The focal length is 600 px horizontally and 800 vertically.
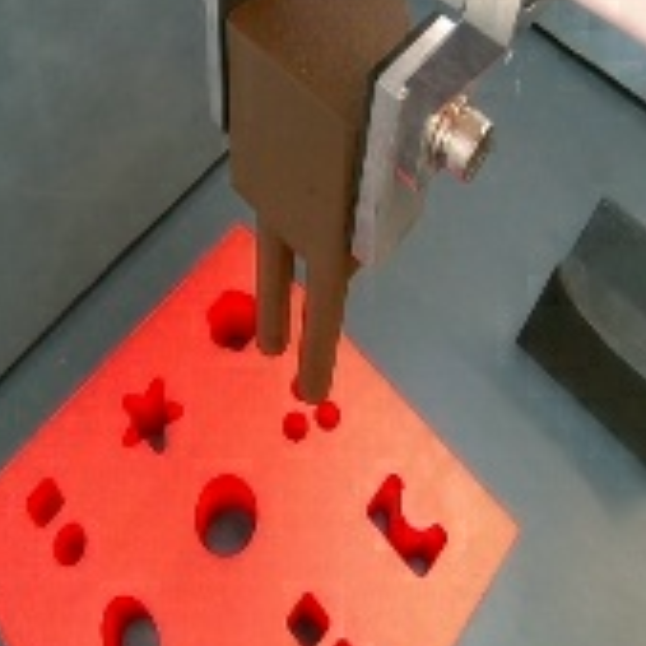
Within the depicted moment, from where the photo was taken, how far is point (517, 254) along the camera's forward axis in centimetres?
48.1

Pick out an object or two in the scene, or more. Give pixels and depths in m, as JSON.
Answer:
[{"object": "red board", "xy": [238, 514], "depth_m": 0.376}]

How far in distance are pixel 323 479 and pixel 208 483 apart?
6.6 cm

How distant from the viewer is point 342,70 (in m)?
0.128

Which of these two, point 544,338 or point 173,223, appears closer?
point 544,338

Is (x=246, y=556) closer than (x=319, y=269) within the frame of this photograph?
No

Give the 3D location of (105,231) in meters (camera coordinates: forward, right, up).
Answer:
(0.437, -0.164, 0.052)

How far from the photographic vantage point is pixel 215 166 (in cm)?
49.6

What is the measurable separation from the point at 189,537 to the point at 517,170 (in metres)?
0.351

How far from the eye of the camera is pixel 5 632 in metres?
0.306

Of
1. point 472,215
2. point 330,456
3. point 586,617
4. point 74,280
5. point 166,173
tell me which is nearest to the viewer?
point 330,456

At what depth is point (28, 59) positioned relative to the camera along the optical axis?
391mm

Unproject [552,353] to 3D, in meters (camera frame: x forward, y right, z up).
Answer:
(0.431, 0.158, -0.015)

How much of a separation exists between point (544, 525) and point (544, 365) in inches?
3.39

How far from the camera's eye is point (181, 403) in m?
0.361

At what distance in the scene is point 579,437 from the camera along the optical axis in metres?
0.427

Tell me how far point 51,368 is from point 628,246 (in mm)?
427

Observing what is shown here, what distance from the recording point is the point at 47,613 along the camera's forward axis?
12.27 inches
